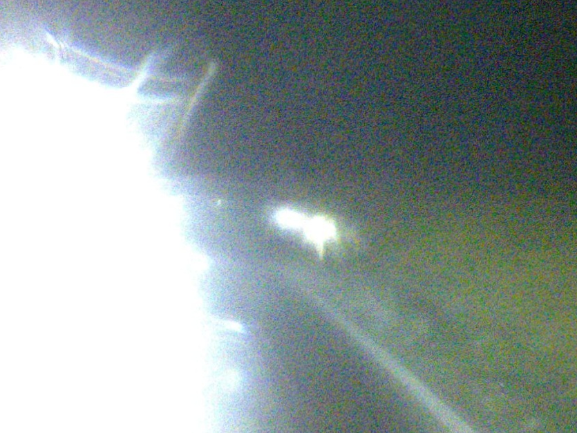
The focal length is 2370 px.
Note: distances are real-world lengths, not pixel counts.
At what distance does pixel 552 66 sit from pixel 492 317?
17856 mm

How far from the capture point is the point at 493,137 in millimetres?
47491

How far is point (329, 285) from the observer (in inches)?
1283

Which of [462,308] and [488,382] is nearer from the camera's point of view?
[488,382]

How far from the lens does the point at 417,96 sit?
73.5 m

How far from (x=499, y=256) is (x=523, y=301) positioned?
668 centimetres

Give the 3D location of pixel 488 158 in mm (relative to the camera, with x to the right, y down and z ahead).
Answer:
(3470, -987, 41054)

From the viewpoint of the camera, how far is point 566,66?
41324 millimetres

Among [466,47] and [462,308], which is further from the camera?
[466,47]

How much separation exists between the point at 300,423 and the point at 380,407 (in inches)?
53.1

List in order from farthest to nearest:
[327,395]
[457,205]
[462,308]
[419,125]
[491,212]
[419,125]
[457,205]
[491,212]
[462,308]
[327,395]

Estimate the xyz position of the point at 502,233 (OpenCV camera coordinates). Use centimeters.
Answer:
(304, 24, 3367)

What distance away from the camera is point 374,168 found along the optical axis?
5873 centimetres

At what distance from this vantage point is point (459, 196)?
41748 millimetres

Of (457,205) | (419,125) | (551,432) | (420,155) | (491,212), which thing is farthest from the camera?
(419,125)

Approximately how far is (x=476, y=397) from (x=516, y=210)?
1869 centimetres

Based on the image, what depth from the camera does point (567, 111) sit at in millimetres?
37641

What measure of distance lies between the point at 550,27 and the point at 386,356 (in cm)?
2112

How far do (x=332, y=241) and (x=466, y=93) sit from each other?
1734 centimetres

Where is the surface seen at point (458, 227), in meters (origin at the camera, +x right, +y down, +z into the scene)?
(2.77, 0.18, 38.56)

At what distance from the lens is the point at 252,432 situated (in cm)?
1401

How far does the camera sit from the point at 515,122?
4781 centimetres
